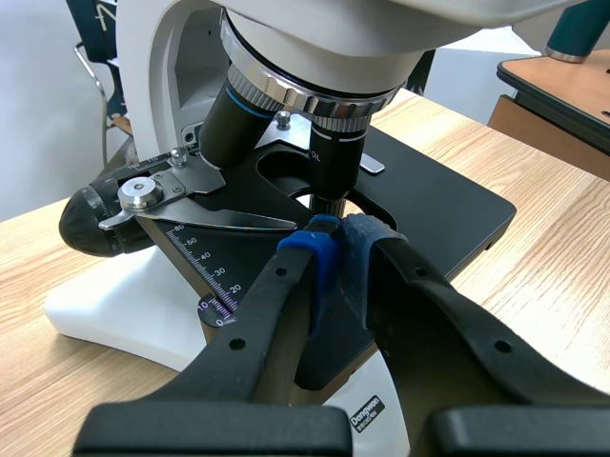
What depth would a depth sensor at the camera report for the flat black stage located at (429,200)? Somewhere near 177 millimetres.
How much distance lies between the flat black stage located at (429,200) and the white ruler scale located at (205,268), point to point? Roughly 106 millimetres in a straight line.
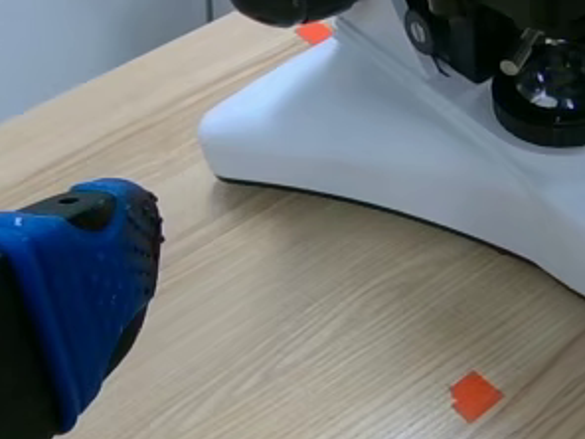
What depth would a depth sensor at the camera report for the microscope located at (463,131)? Somewhere near 356 millimetres.
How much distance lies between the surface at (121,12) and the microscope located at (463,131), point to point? Roughly 1342 millimetres in a straight line.
